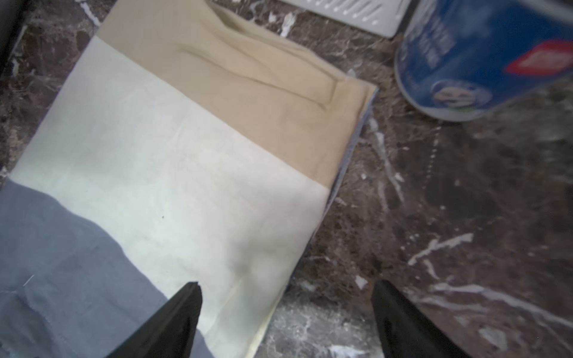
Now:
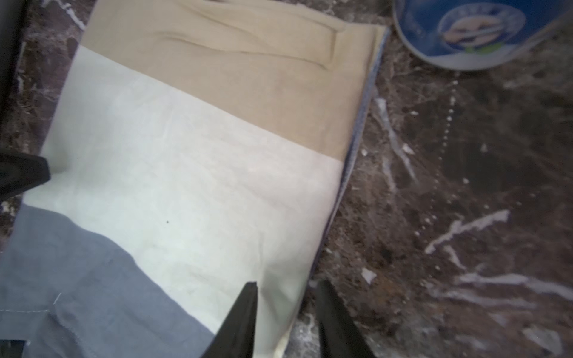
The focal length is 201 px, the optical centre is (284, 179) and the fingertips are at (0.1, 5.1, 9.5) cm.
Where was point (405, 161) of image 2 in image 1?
[396, 187]
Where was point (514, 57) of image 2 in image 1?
[482, 116]
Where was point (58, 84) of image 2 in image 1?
[62, 74]
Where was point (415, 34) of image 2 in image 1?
[412, 88]
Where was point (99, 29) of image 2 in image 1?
[118, 26]
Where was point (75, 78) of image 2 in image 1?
[84, 68]
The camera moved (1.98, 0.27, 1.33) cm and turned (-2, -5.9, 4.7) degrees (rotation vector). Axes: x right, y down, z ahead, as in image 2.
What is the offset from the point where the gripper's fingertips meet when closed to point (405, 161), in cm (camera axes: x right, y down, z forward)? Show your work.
Same point in image 1: (396, 187)
Lens distortion: small
Without the rotation = (396, 187) rotated by (2, 5.9, -4.7) degrees = (425, 170)
Shift in x = 425 - 405 = 20 px
Pixels from centre = 425 - 284 = 141 px
Depth = (focal length * move right - pixels from centre * move ahead) / shift = (201 * 1.98 - 141 * 1.33) / 20 = (397.98 - 187.53) / 20 = 210.45 / 20 = 10.5 cm
Right of the camera = (x - centre x) * depth / focal length = (405 - 284) * 10.5 / 201 = 6.3 cm
Down from the camera = (y - centre y) * depth / focal length = (161 - 179) * 10.5 / 201 = -0.9 cm
From the fingertips = (right, down, depth) - fingertips = (6.3, -0.9, 10.5) - (0.1, 5.1, 9.5) = (6.2, -6.0, 1.0) cm
Between the fingers? no
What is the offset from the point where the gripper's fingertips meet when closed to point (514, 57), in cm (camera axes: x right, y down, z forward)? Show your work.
Same point in image 1: (482, 116)
Lens distortion: small
Without the rotation = (482, 116) rotated by (2, 5.9, -4.7) degrees = (524, 81)
Shift in y = 81 - 57 = 24 px
Pixels from centre = 81 - 179 = -98 px
Depth = (focal length * move down - pixels from centre * move ahead) / shift = (201 * 0.27 - (-98) * 1.33) / 24 = (54.27 - (-130.34)) / 24 = 184.61 / 24 = 7.7 cm
Right of the camera: about 8.8 cm
Down from the camera: about -4.4 cm
From the fingertips = (right, down, depth) - fingertips = (8.8, -4.4, 7.7) - (0.1, 5.1, 9.5) = (8.7, -9.5, -1.8) cm
Between the fingers? no
